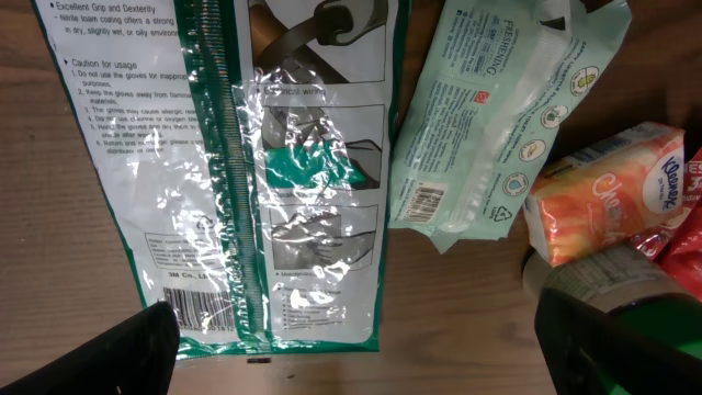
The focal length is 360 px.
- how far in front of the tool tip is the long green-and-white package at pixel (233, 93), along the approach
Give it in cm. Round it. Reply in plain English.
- The remaining forward travel before the fingers are even with the long green-and-white package at pixel (233, 93) is 7 cm.
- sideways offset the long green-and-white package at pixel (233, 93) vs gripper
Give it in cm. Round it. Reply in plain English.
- Relative to the jaws, the side-to-side position of the long green-and-white package at pixel (233, 93) is 4 cm to the left.
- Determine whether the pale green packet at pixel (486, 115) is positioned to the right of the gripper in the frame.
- yes
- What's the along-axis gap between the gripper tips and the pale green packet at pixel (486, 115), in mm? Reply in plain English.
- The approach depth from the fingertips to the pale green packet at pixel (486, 115) is about 82 mm.
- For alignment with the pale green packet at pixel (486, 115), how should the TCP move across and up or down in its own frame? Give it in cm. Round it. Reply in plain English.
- The sideways and vertical offset from the gripper's axis to the pale green packet at pixel (486, 115) is 6 cm to the right and 4 cm up.
